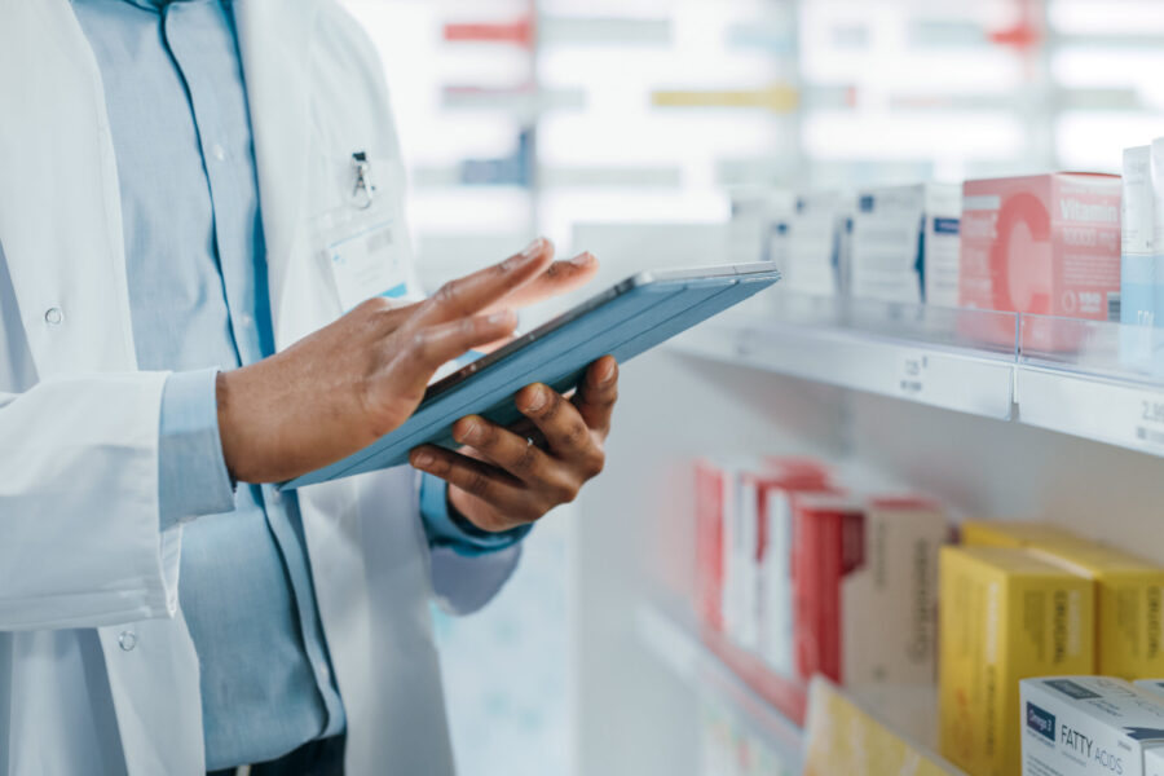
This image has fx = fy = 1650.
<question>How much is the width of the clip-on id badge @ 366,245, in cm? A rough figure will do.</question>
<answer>5 cm</answer>
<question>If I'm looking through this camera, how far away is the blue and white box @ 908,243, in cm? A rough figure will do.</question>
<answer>100 cm</answer>
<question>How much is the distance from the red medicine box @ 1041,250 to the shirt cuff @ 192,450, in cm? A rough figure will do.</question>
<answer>45 cm</answer>
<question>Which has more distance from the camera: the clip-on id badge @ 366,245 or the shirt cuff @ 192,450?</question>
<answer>The clip-on id badge</answer>
